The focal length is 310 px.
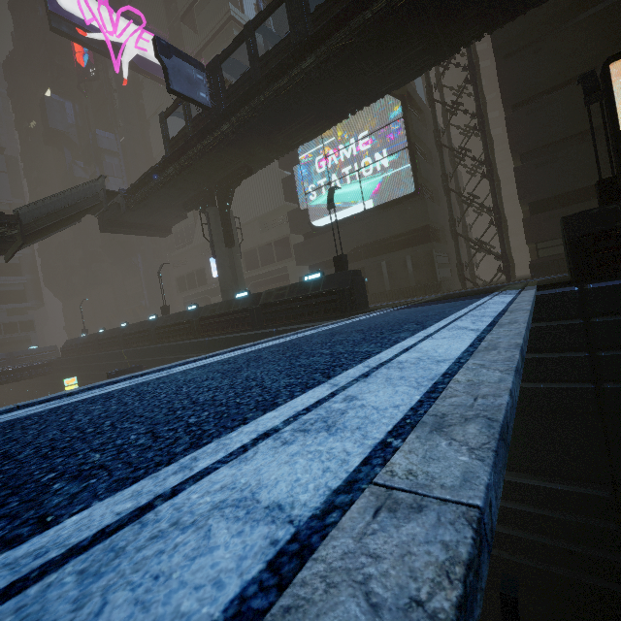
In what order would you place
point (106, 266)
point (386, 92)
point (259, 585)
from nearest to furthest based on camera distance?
point (259, 585), point (386, 92), point (106, 266)

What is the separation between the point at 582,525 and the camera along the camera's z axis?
9.31 metres

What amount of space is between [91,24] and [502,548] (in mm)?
56587

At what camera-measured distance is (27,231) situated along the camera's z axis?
2014 cm

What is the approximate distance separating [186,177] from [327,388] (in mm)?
23660

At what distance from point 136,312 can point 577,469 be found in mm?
60090

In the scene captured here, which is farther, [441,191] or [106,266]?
[106,266]

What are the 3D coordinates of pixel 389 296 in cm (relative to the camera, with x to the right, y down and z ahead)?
(593, -106, 2330)

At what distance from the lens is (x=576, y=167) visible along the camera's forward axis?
16.4 metres

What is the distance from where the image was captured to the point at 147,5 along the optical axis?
44.8 metres

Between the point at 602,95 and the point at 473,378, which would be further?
the point at 602,95

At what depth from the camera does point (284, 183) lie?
2805cm

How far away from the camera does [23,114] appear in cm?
7275

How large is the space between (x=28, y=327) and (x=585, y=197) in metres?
94.1

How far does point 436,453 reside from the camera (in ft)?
3.12

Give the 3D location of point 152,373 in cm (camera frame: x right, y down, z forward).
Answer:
(-241, 96, 474)

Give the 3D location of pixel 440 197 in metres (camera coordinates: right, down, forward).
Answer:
(10.19, -8.89, 24.42)

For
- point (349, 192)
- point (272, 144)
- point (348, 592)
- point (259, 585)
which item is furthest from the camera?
point (349, 192)

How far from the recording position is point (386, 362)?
2469 millimetres

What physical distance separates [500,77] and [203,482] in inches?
973

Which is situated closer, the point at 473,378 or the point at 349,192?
the point at 473,378

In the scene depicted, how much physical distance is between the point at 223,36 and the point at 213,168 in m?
28.9

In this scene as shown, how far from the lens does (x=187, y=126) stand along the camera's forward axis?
19250 millimetres
